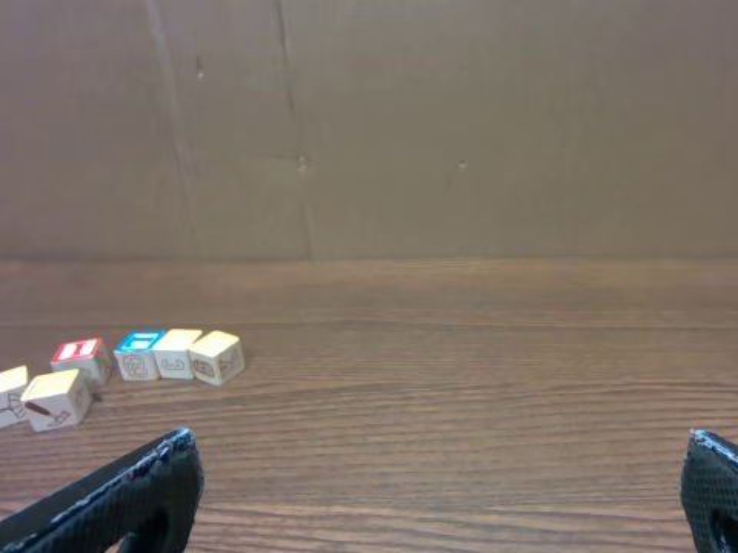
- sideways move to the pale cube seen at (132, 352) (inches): left: 9.9
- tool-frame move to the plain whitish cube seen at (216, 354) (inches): left: 7.1, then down: 6.1, then forward: 10.4
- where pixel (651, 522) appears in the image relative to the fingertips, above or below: below
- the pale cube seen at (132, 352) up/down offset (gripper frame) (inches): down: 6.1
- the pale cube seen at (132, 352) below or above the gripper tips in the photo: above
